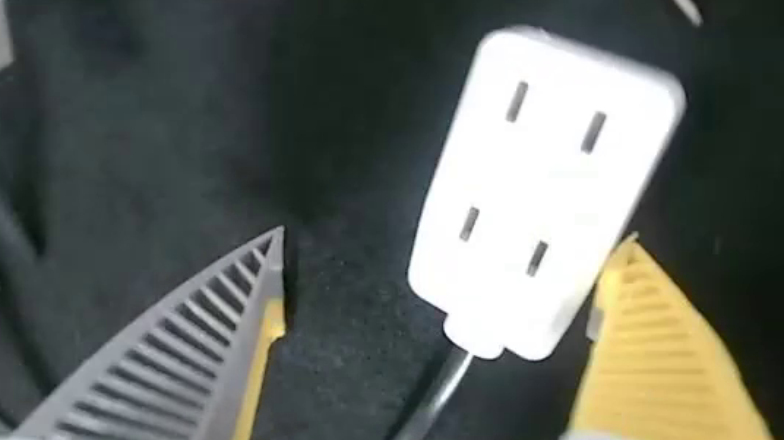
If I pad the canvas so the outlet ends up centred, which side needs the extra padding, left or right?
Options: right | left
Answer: right
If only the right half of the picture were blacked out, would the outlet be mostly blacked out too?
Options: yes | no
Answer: yes
